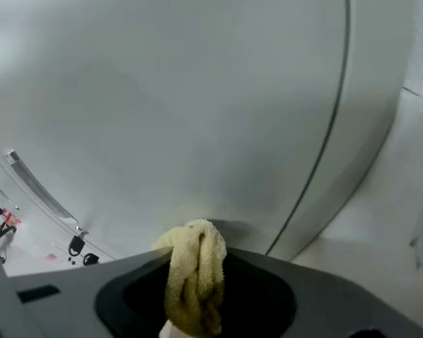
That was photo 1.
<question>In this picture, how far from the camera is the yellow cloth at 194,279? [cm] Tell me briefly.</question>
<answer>The camera is 7.5 cm from the yellow cloth at 194,279.</answer>
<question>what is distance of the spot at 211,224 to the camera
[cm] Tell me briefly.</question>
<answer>The spot at 211,224 sits about 7.6 cm away.</answer>
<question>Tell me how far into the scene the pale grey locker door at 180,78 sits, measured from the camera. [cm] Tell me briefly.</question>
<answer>3.8 cm from the camera.</answer>
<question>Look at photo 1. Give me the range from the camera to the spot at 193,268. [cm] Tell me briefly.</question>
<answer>Depth: 7.6 cm.</answer>
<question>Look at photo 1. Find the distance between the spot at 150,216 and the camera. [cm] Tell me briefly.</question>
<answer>Depth: 8.4 cm.</answer>
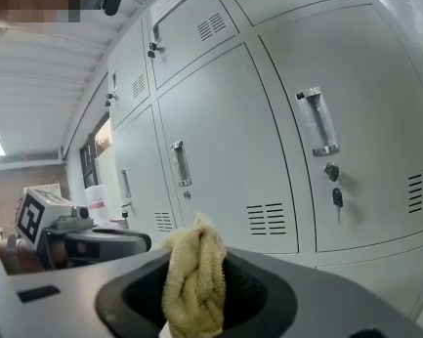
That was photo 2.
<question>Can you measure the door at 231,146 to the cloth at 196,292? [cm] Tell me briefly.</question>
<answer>Close to 24.7 cm.</answer>
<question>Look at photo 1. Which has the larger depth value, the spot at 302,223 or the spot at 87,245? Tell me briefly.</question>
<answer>It's the spot at 87,245.</answer>
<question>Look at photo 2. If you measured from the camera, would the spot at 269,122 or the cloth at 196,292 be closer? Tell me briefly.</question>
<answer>The cloth at 196,292 is nearer.</answer>
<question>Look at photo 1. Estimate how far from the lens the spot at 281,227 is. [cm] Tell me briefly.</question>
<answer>Depth: 7.9 cm.</answer>
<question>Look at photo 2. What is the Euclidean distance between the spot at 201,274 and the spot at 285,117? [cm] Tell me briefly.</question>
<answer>25.0 cm or so.</answer>
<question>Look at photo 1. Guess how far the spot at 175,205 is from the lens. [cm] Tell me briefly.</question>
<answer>Maybe 7.4 cm.</answer>
